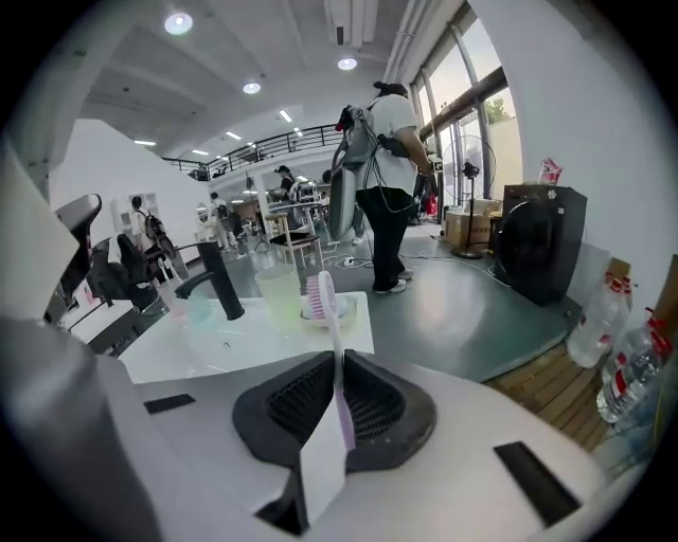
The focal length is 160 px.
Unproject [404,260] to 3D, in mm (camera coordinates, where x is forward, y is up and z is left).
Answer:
(1791, 140, -739)

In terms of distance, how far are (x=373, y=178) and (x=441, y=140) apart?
400.5cm

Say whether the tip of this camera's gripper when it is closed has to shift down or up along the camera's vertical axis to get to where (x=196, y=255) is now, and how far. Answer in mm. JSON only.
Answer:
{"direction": "up", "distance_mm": 520}

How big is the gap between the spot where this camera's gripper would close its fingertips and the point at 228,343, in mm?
305

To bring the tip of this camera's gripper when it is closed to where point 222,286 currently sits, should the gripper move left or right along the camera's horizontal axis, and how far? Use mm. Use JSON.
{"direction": "left", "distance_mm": 244}

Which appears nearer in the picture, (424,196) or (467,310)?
(467,310)

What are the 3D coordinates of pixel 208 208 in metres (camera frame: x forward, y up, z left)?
(3.847, 1.984, 4.045)

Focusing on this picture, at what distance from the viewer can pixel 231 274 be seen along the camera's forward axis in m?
2.089

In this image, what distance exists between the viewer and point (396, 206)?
0.863 m

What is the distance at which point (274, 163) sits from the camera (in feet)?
15.981

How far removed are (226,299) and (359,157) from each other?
907mm

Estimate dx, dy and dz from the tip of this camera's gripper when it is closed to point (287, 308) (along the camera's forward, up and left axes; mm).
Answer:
(181, -14, 93)

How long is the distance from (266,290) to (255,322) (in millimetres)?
106

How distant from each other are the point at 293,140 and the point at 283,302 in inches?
274.17

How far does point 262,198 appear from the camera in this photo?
17.841 feet

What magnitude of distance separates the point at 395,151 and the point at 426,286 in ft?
3.382

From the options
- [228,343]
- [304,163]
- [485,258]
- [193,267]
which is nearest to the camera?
[228,343]

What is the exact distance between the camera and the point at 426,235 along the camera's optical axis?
9.125ft

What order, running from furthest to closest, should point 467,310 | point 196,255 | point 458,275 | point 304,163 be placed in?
point 304,163 > point 196,255 > point 458,275 > point 467,310

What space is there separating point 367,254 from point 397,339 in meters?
1.424

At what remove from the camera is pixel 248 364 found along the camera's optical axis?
24.7 cm

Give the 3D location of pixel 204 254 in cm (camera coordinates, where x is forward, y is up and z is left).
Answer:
(26.5, 3.7, 27.4)

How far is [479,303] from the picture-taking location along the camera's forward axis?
953mm

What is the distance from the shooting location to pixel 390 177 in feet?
2.594

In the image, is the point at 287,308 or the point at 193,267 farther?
the point at 193,267

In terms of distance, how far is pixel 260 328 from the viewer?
304 mm

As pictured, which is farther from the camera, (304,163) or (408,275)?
(304,163)
